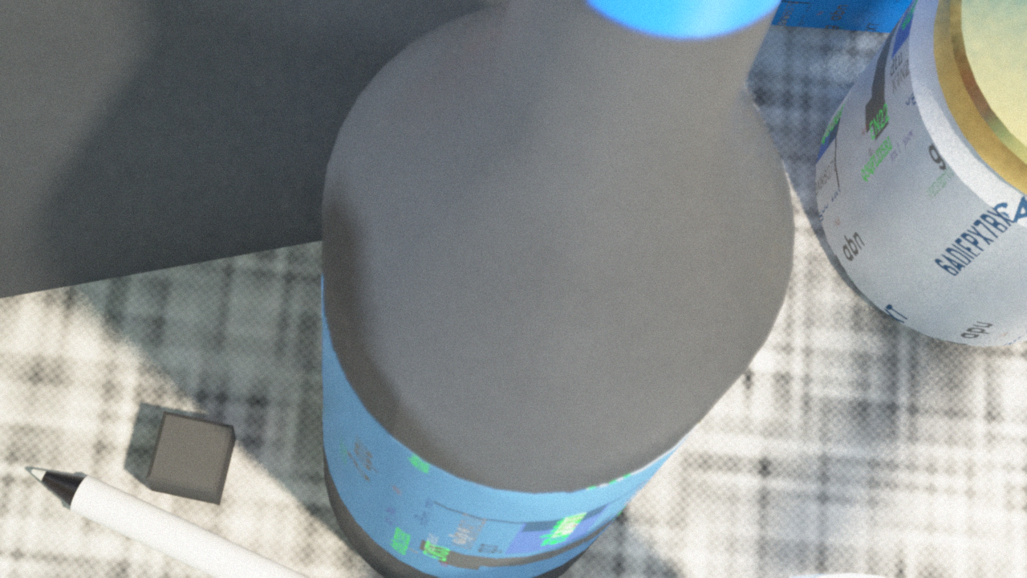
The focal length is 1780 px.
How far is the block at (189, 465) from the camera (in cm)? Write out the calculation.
Actual span: about 2.0 cm
Edge pixels: (182, 496), (200, 418)
Span in pixels = sqrt((200 - 182)^2 + (496 - 418)^2) = 80 px
Distance = focal length * actual span / span in pixels = 1780 * 2.0 / 80 = 44.5 cm
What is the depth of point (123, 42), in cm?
33.7
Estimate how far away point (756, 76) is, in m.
0.501
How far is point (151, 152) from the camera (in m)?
0.391
